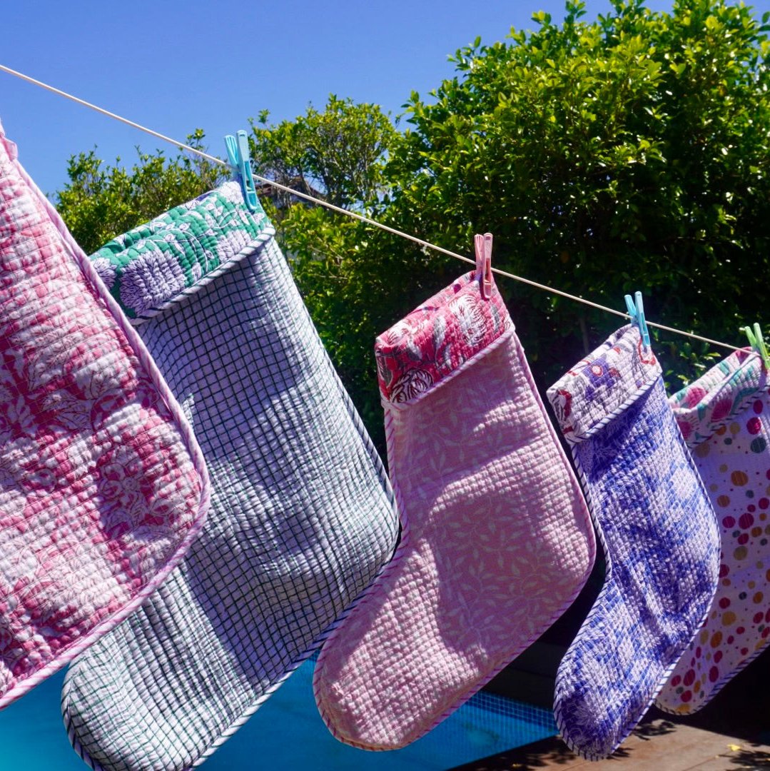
Question: For the log: distance between the pink clothespin seen at (483,263) and the spot at (434,314), in feet? Answer in JSON.
Answer: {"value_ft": 0.3}

Question: How far off is the spot at (323,530) from whoever took this picture, in feet? Answer in JSON.
Answer: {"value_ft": 3.8}

Question: Checking: how far is the quilted christmas stocking seen at (457,526) from my camera right now, in feet? Answer in JSON.
Answer: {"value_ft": 4.3}

Question: What's the depth to the blue and white patterned stocking seen at (634,542), in feet? Answer in JSON.
Answer: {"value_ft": 4.7}

Question: I want to know how far the blue and white patterned stocking seen at (634,542) is from the clothespin seen at (242,166). [feet] Answer in JSON.
Answer: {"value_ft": 1.8}

Question: How far away from the viewer does the clothespin seen at (242,166) sit, in feet? Answer in JSON.
Answer: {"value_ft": 4.0}

Question: How far is the stocking cuff seen at (180,251) from where the picture was taken, in feet? Answer in JSON.
Answer: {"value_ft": 3.7}

Question: Need depth of the pink clothespin seen at (483,263) from the camera. [feet] Answer in JSON.
Answer: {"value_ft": 4.4}

